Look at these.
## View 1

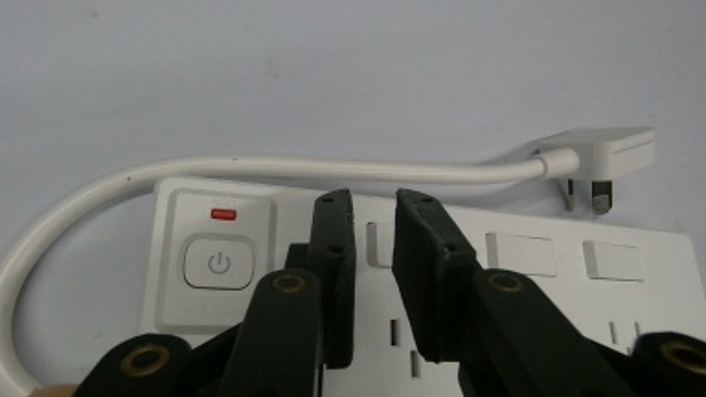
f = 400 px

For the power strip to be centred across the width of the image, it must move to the left.
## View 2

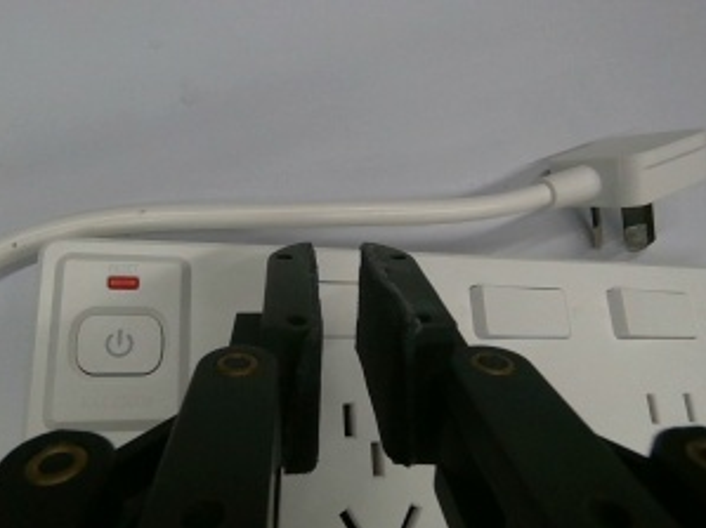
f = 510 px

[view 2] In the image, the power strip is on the right.
